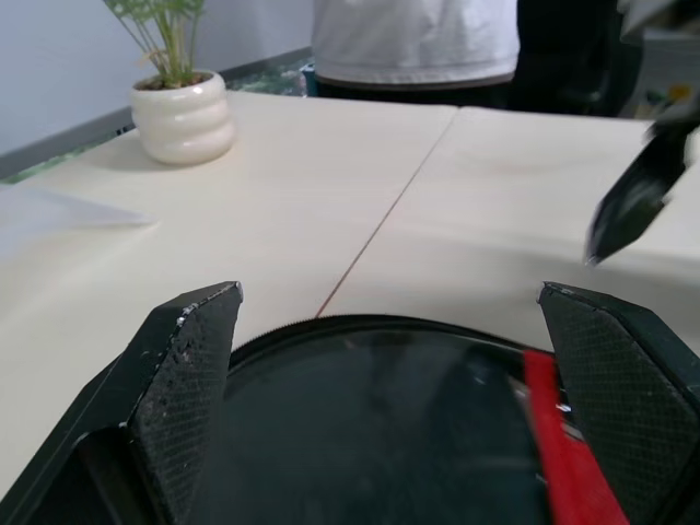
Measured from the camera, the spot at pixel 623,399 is 6.9 cm away.
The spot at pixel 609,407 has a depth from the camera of 7.4 cm.
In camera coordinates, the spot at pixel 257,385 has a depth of 21.1 cm.
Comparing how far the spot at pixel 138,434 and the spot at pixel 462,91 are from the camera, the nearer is the spot at pixel 138,434.
